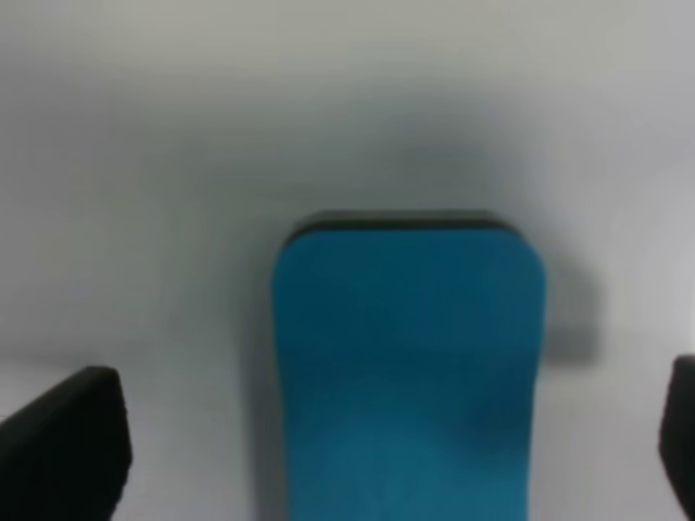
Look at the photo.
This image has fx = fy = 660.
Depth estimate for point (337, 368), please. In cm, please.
15.2 cm

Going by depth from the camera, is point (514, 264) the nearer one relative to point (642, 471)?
Yes

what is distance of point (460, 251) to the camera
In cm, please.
14.6 cm

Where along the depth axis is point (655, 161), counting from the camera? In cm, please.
14.8 cm

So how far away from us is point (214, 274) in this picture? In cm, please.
15.5 cm

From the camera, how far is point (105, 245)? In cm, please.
15.3 cm

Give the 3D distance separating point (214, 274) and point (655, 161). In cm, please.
10.3 cm

